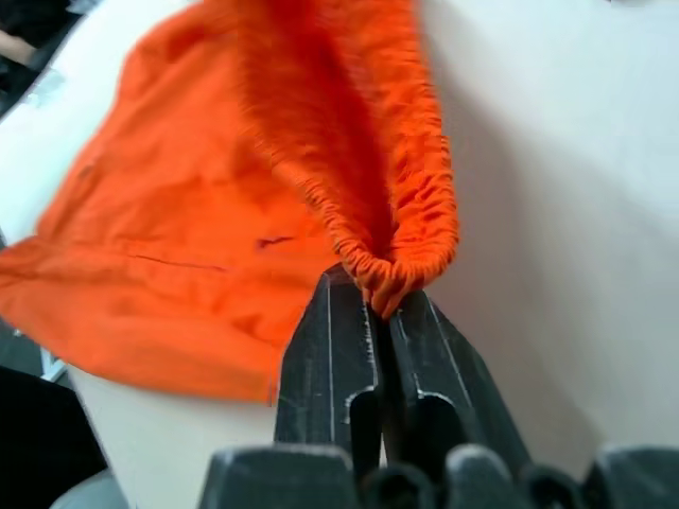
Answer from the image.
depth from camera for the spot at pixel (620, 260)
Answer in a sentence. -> The z-distance from the camera to the spot at pixel (620, 260) is 11.4 cm.
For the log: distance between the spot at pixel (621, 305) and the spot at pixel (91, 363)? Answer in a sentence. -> The direct distance between the spot at pixel (621, 305) and the spot at pixel (91, 363) works out to 20.9 cm.
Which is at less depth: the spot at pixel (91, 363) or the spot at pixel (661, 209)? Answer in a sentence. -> Comparing the spot at pixel (91, 363) and the spot at pixel (661, 209), the smaller distance from the camera belongs to the spot at pixel (661, 209).
